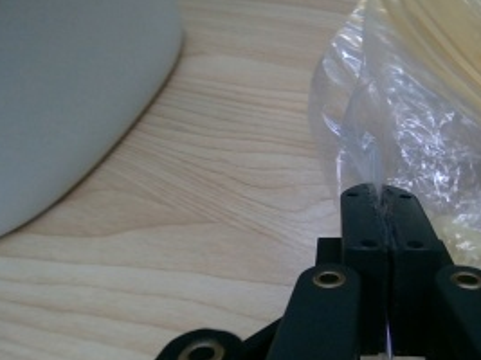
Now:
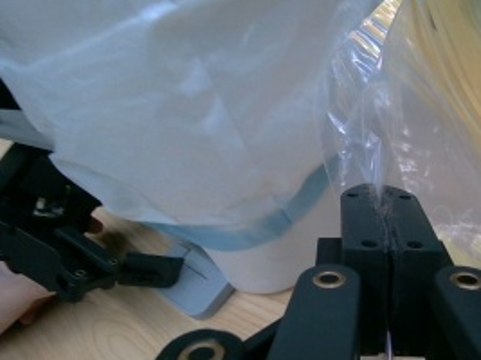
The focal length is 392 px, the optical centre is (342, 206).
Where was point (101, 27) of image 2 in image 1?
out of view
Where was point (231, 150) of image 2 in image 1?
out of view
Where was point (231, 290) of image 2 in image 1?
out of view
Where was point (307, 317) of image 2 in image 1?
on the gripper
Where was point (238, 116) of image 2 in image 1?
out of view
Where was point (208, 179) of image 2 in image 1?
out of view
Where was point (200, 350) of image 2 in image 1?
on the gripper
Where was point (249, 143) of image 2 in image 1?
out of view
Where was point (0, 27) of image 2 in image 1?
out of view
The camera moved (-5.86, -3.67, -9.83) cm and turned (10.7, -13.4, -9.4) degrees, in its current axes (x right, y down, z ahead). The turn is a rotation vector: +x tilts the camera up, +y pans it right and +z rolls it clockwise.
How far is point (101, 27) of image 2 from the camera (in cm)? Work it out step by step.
Same point in image 1: out of view, so can't triangulate
Depth ≈ 12.8 cm
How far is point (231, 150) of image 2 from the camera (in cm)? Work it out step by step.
Same point in image 1: out of view, so can't triangulate
Depth ≈ 16.6 cm
